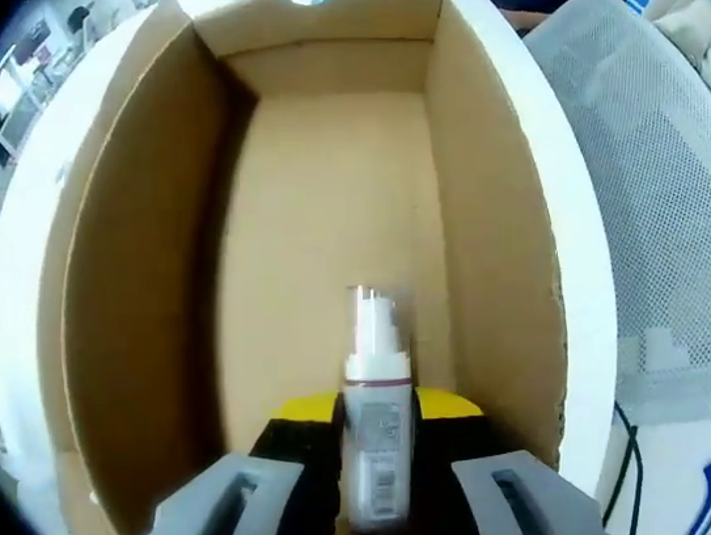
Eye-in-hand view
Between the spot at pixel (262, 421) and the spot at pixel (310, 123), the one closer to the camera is the spot at pixel (262, 421).
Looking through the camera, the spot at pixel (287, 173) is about 15.7 centimeters away.
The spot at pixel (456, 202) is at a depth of 12.5 centimeters.
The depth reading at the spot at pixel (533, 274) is 6.4 centimeters.
